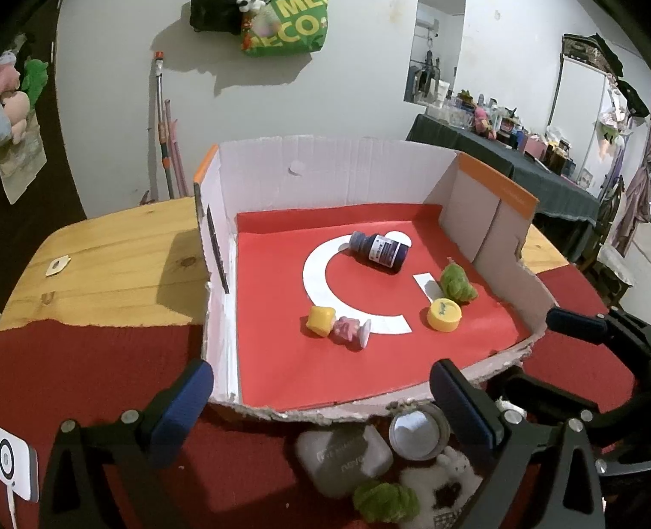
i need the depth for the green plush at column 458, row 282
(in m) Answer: 0.216 meters
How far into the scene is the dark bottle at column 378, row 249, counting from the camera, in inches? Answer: 9.8 inches
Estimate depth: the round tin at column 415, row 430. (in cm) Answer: 14.0 centimeters
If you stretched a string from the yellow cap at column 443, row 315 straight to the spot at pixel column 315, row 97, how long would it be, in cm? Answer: 116.0 centimeters
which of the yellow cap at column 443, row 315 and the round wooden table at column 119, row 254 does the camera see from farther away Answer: the round wooden table
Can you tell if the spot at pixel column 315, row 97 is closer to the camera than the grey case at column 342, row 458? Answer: nope
